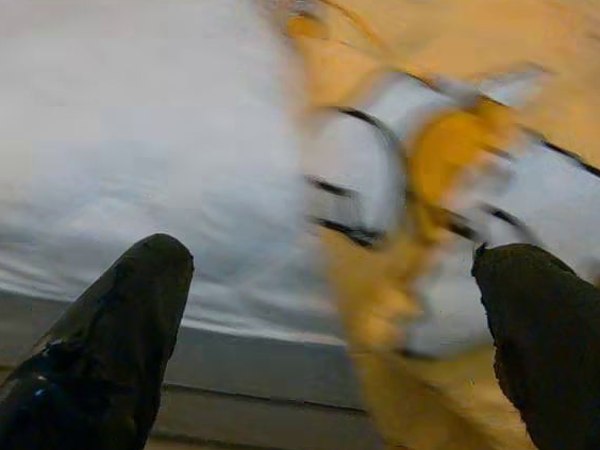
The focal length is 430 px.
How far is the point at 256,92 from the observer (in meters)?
0.415

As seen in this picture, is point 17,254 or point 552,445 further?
point 17,254

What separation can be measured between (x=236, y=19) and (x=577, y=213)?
0.439 meters

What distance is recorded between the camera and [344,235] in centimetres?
31.0

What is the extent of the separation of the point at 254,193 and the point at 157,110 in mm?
145

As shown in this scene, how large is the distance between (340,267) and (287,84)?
0.204 metres

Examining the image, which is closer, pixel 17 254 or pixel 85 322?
pixel 85 322

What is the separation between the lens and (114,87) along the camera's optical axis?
43.8 centimetres

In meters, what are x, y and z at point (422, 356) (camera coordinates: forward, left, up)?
(0.274, -0.079, -0.085)

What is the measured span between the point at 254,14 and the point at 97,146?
27.4cm

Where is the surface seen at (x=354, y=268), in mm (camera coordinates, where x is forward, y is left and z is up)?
(310, -40, -32)

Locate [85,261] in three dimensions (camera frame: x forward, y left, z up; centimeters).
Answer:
(36.8, 18.6, -3.1)

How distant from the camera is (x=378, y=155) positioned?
0.310m

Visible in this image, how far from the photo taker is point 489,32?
1.360 feet

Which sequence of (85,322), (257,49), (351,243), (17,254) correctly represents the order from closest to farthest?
(85,322) → (351,243) → (17,254) → (257,49)

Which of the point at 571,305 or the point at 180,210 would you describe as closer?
the point at 571,305

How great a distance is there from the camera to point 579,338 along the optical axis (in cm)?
6.7

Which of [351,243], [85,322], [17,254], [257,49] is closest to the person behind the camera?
[85,322]

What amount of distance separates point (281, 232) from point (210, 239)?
0.197ft

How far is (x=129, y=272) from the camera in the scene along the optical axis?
7.8cm

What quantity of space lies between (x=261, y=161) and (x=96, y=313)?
29.9 cm

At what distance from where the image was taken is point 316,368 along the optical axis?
0.405 meters

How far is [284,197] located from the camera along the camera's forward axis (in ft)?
1.119
